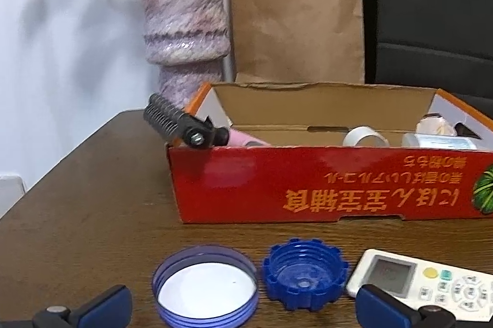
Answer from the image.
> A guess about which side of the ridged blue cap near (x=302, y=272) the white remote is on turned out correct. Which side was guessed, right or left?
Right
> Suppose the image is mirrored across its vertical midline. Is the white tape roll then right or left of centre?
Left
> Nudge the ridged blue cap near (x=302, y=272) a little rightward in the picture: are the white remote and the ridged blue cap near (x=302, y=272) then further apart or closer together?
Closer together
> Would the left arm have the shorter reach to the white tape roll, if arms stood at the photo's left and right edges?
No
> If someone said the white tape roll is nearer the camera than the ridged blue cap near (x=302, y=272), would they be right or wrong?
Wrong
> With two side-by-side cameras at this spot, which would have the bigger pixel offset between views: the white remote or the white tape roll?
The white remote
